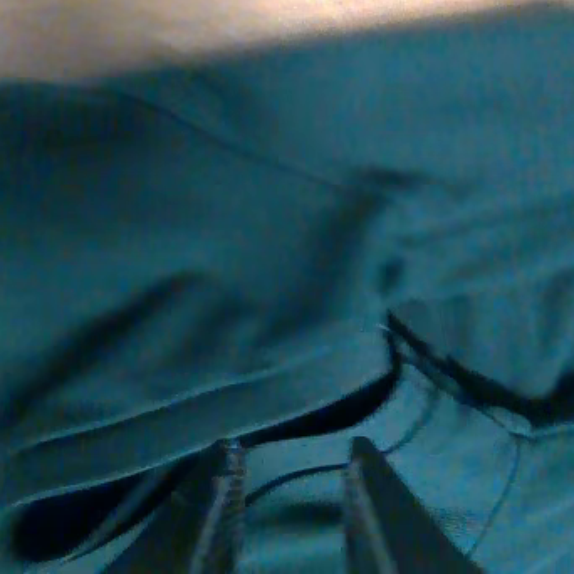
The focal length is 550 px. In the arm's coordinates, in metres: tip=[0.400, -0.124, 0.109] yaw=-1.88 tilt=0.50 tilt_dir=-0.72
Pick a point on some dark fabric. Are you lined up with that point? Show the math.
Dark fabric: at (519, 178)
Going straight down, the gripper lands at: (220, 366)
Error right in the picture ≈ 0.126 m
Error up in the picture ≈ 0.074 m
Picture right, in the arm's axes = (cos(yaw), sin(yaw)) = (cos(-1.88), sin(-1.88)) = (-0.304, -0.953)
Picture up, in the arm's axes = (-sin(yaw), cos(yaw)) = (0.953, -0.304)
Move = error right · picture right + error up · picture up = 0.126 · (-0.304, -0.953) + 0.074 · (0.953, -0.304) = (0.032, -0.143) m
New position = tip + move = (0.400, -0.124) + (0.032, -0.143) = (0.432, -0.267) m
Length of the move = √(0.032² + (-0.143)²) = 0.147 m
Lined up (within 0.02 m)? 0.147 ≥ 0.02, so no
